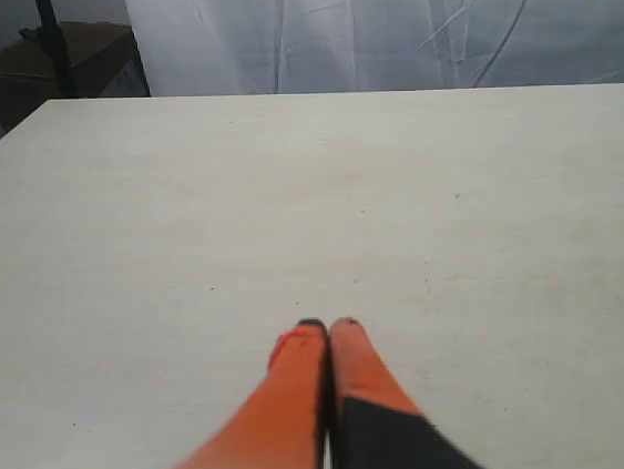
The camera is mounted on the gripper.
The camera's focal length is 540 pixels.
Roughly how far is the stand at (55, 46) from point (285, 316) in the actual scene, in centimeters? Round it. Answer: 63
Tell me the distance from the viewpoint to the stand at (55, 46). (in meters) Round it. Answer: 0.78
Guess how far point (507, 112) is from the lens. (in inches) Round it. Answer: 24
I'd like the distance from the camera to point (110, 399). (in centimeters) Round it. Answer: 33
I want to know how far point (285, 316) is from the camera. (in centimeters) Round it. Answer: 37
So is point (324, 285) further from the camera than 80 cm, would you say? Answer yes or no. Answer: No
